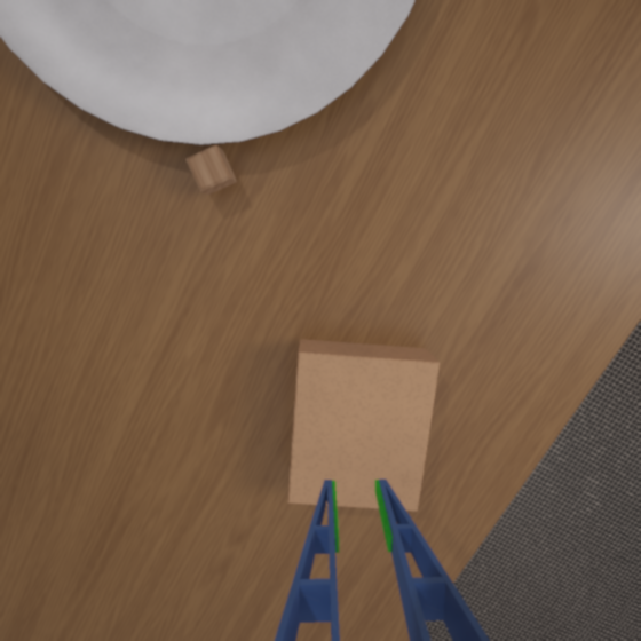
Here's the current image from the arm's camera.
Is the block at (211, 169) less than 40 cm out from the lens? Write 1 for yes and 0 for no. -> 1
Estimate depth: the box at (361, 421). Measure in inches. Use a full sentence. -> The distance from the camera to the box at (361, 421) is 9.1 in.
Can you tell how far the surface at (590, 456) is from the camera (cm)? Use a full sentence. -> The z-distance from the camera to the surface at (590, 456) is 115.6 cm.
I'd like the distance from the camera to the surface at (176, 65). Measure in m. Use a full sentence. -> Looking through the camera, the surface at (176, 65) is about 0.210 m away.
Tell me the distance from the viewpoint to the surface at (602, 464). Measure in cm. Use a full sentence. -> The surface at (602, 464) lies at roughly 116.2 cm from the camera.
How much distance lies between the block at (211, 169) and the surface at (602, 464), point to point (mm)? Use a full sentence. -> The direct distance between the block at (211, 169) and the surface at (602, 464) works out to 1394 mm.
